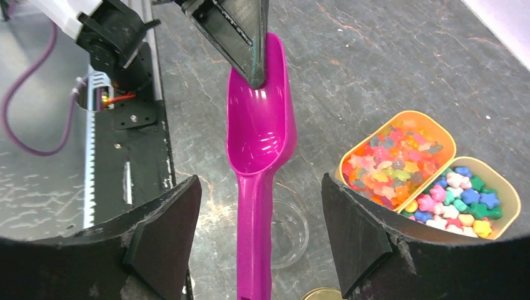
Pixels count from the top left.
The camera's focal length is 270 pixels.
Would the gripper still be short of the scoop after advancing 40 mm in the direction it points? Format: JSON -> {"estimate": true}
